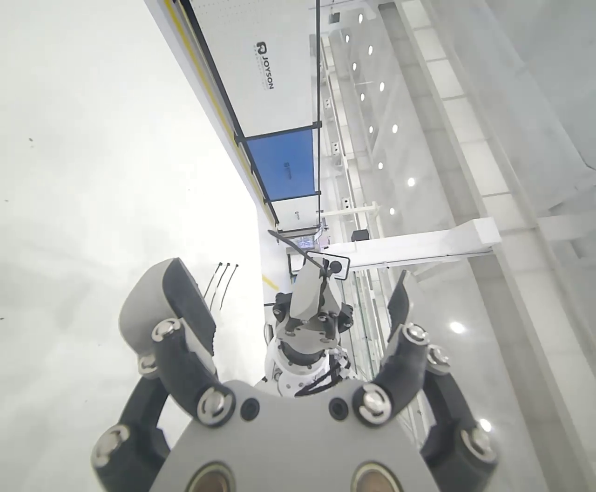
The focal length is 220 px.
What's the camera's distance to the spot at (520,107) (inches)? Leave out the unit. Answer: 87.3
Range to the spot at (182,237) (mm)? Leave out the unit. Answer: 322
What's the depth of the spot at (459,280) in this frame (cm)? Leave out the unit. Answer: 321.6
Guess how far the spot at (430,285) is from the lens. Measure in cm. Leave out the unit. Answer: 380.6
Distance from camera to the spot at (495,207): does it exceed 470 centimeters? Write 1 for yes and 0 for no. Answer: 0
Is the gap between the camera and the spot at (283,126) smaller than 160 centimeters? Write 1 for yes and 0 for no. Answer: 0
